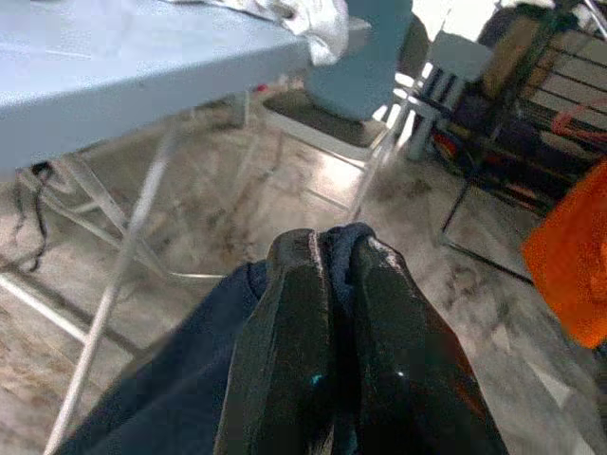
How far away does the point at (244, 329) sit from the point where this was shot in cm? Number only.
6.8
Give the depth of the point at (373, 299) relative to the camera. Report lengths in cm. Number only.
6.7
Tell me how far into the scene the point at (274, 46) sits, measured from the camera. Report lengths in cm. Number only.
43.6
